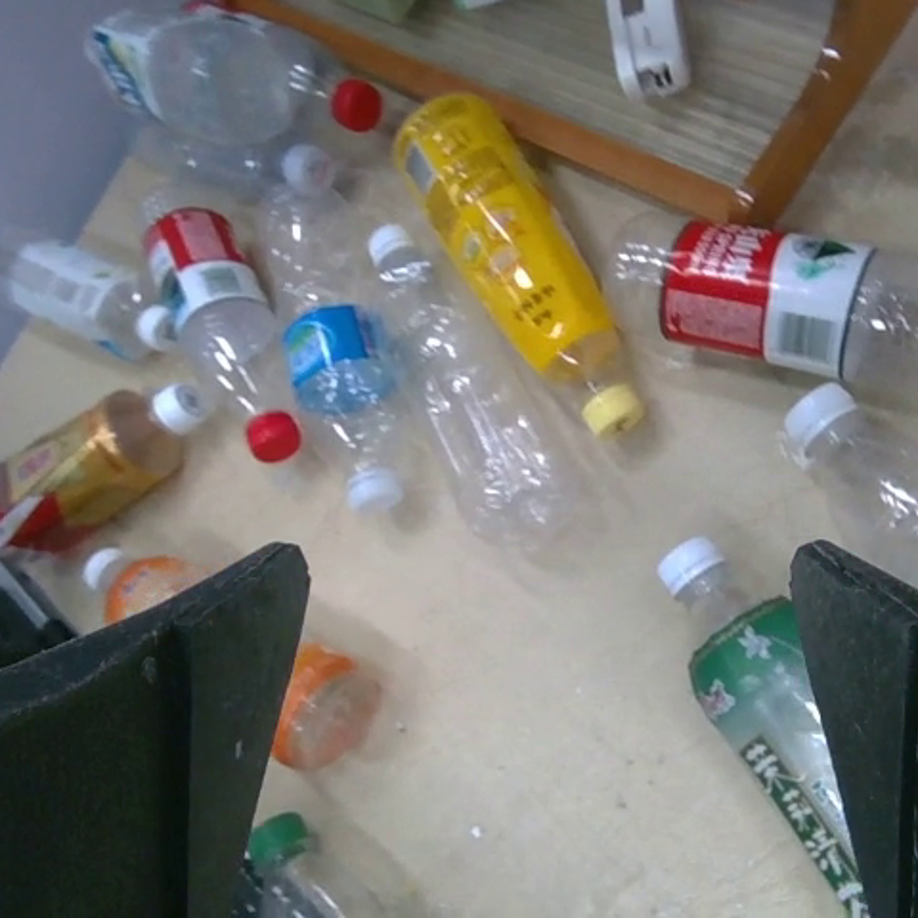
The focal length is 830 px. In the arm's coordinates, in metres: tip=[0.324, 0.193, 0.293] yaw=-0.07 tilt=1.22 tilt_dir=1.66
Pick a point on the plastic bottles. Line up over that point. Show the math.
Plastic bottles: pixel (857, 316)
Where the gripper would land: (766, 646)
Gap right in the image ≈ 0.050 m
Gap up in the image ≈ 0.139 m
Image right, in the arm's axes = (cos(yaw), sin(yaw)) = (cos(-0.07), sin(-0.07)) = (0.998, -0.070)
Image up, in the arm's axes = (-sin(yaw), cos(yaw)) = (0.070, 0.998)
Move = gap right × image right + gap up × image up = 0.050 × (0.998, -0.070) + 0.139 × (0.070, 0.998) = (0.060, 0.135) m
New position = tip + move = (0.324, 0.193) + (0.060, 0.135) = (0.384, 0.328) m
Length of the move = √(0.060² + 0.135²) = 0.148 m
Lined up already (within 0.02 m)? 0.148 ≥ 0.02, so no
